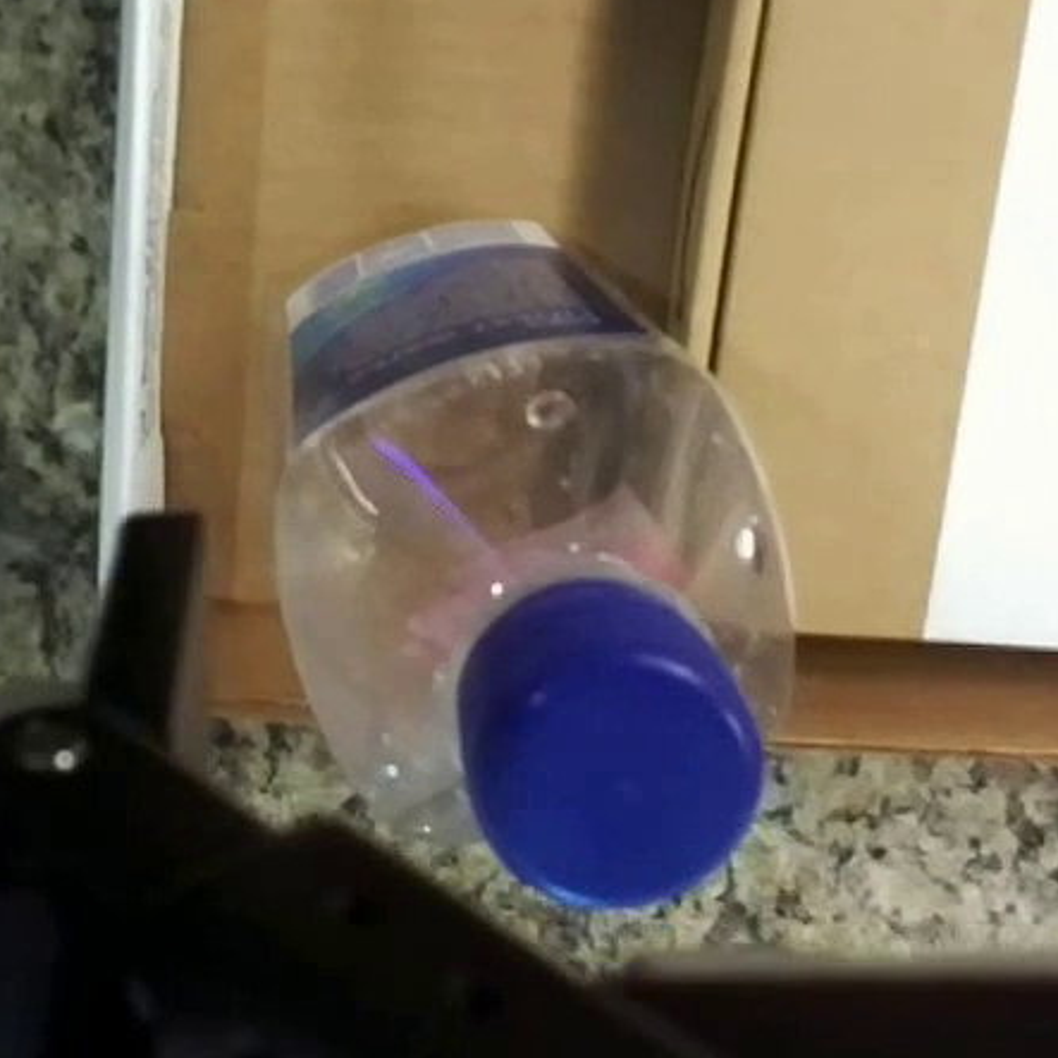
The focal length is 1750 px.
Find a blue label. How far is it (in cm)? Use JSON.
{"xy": [457, 304], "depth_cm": 26.5}
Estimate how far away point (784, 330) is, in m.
0.32
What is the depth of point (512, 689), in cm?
19.7
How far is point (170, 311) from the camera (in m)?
0.34
